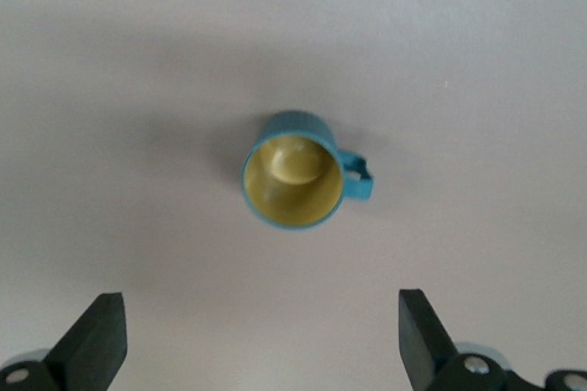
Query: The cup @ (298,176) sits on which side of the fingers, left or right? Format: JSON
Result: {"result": "right"}
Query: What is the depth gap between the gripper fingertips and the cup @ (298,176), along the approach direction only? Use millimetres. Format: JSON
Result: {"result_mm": 280}
